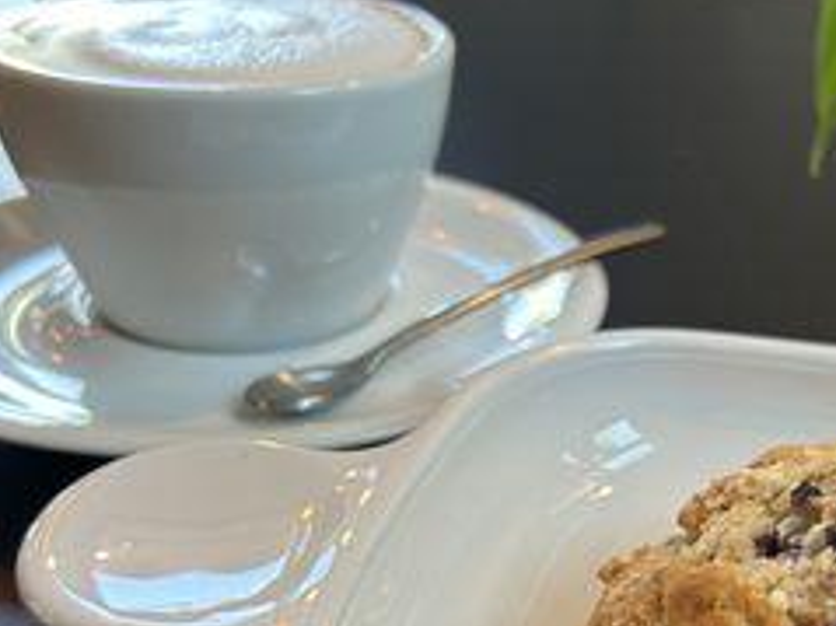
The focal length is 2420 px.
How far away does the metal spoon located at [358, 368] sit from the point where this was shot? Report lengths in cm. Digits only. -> 47.4
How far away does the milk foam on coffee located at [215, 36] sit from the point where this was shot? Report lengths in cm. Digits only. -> 48.6
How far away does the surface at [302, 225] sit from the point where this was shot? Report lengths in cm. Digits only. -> 47.9
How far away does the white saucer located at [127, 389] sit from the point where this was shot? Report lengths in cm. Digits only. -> 46.6
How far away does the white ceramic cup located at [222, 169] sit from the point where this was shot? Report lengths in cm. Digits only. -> 46.5
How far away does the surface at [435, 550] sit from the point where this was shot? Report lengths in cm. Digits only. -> 40.3
